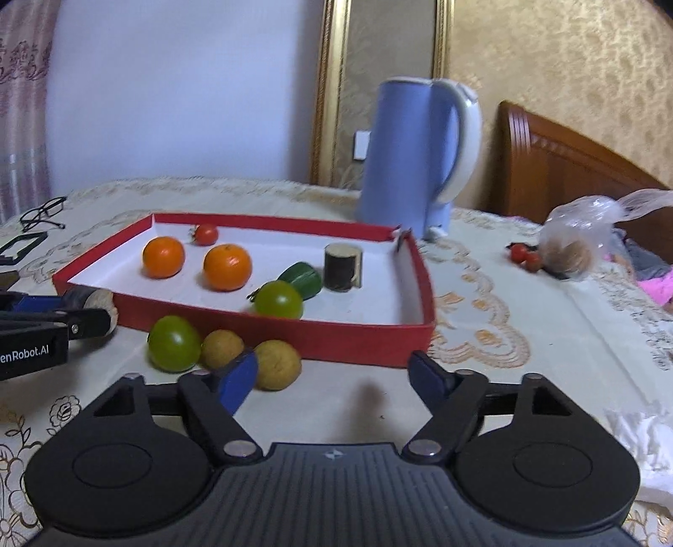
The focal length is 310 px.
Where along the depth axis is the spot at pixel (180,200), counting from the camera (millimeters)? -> 544 mm from the camera.
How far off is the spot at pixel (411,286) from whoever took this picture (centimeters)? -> Close to 26.9 cm.
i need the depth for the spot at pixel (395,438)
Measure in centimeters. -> The depth is 14.8 cm.
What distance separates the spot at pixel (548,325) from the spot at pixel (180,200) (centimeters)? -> Estimated: 61.6 cm.
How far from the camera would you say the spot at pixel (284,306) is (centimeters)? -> Around 21.3 cm.
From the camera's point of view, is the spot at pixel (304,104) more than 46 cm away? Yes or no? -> Yes.
